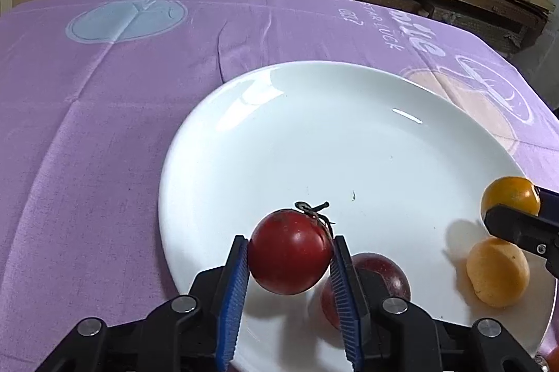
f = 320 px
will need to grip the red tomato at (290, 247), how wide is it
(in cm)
About 3.0 cm
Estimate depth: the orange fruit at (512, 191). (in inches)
About 5.9 in
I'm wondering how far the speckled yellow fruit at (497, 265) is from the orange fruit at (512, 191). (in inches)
About 1.7 in
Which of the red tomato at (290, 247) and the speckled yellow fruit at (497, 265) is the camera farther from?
The speckled yellow fruit
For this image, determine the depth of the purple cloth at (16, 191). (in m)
About 0.159 m
